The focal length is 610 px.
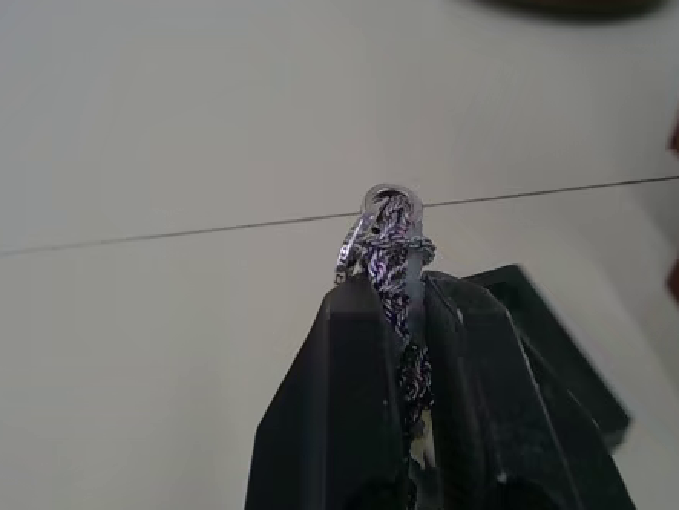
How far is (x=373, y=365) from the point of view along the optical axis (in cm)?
6.8

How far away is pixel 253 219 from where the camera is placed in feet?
0.884

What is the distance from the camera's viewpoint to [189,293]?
241mm

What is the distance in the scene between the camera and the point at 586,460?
6.2 centimetres

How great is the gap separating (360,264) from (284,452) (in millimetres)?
40

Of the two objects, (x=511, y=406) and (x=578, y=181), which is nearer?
(x=511, y=406)

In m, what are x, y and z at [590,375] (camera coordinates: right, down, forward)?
(0.075, 0.036, 0.183)

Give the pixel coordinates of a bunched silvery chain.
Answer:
[383, 244]

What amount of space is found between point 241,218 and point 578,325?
0.146 meters

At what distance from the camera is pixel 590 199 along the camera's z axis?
26.4 centimetres

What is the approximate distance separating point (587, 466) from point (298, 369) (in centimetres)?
3.3

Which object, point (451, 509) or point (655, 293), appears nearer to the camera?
point (451, 509)

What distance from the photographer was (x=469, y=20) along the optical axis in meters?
0.396

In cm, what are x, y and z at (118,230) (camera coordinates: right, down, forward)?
(-9.7, -1.1, 26.7)

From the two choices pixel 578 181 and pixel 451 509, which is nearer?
pixel 451 509

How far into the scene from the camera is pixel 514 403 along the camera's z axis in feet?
0.214

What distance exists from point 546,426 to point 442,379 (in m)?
0.016

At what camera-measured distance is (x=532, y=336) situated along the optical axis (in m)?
0.195
